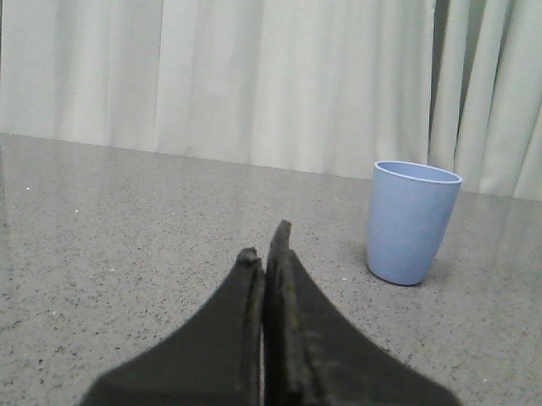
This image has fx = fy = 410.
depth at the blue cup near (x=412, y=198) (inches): 14.1
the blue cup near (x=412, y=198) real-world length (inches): 4.8
